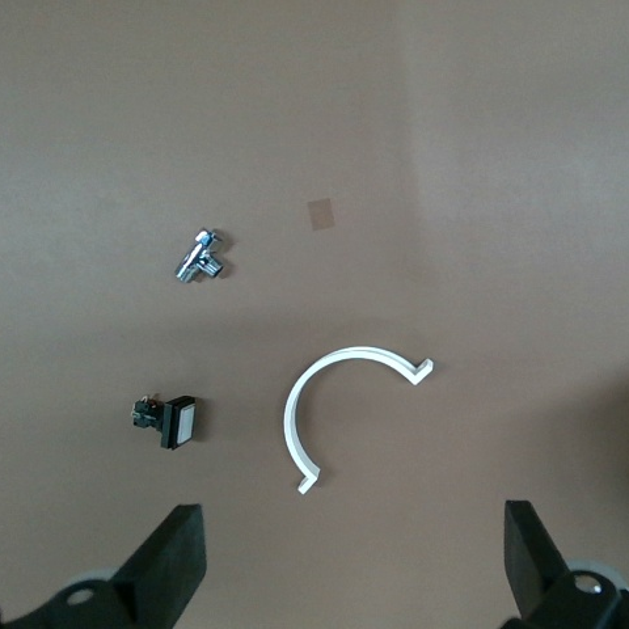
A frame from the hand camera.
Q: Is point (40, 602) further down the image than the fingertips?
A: Yes.
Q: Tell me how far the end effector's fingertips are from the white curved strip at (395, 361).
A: About 36.4 cm.
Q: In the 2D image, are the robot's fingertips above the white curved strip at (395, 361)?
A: No.
